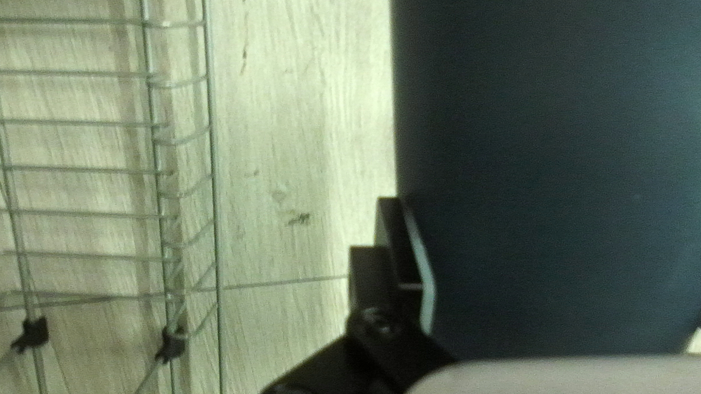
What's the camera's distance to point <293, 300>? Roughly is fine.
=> 14 inches
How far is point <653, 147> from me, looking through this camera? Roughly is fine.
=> 4 inches
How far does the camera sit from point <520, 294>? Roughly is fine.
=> 5 inches
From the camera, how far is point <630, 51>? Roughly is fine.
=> 4 inches
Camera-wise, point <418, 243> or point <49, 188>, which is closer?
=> point <418, 243>
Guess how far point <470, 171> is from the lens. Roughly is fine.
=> 4 inches
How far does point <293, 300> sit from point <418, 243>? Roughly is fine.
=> 9 inches
